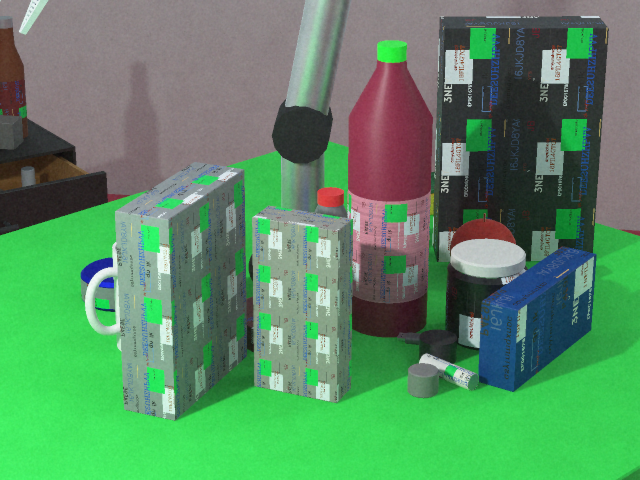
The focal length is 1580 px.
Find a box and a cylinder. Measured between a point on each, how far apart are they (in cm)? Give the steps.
Box: pixel (182, 288), depth ≈ 148.9 cm
Cylinder: pixel (423, 380), depth ≈ 155.6 cm
Offset in the image plane ≈ 24.9 cm
Depth offset = 155.6 - 148.9 = 6.7 cm
Distance = √(offset in the image plane² + depth offset²) = √(24.9² + 6.7²) = 25.8 cm
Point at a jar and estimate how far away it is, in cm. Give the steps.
Position in the image: (477, 283)
Opposite edges: (446, 330), (501, 240)
Apparent size = √((501 - 446)² + (330 - 240)²) = 105 px
Physical size ≈ 11.2 cm
Distance = focal length × physical size / apparent size = 1580 × 11.2 / 105 = 168.5 cm
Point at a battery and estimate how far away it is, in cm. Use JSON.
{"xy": [452, 372], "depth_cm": 158.4}
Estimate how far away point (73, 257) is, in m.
1.905
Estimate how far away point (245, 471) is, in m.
1.429
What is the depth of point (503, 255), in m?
1.653
